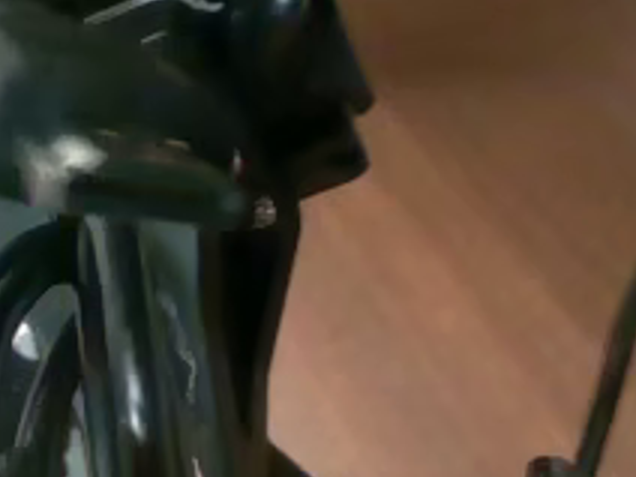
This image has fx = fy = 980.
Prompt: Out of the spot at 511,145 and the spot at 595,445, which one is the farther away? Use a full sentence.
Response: Of the spot at 511,145 and the spot at 595,445, the more remote from the camera is the spot at 511,145.

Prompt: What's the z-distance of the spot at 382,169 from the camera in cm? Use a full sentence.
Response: The estimated depth of the spot at 382,169 from the camera is 78.1 cm.

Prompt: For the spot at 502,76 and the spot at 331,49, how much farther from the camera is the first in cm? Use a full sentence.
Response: The extra depth of the spot at 502,76 over the spot at 331,49 is 63.1 cm.

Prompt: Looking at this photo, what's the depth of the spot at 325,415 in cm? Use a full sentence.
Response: The estimated depth of the spot at 325,415 from the camera is 62.1 cm.

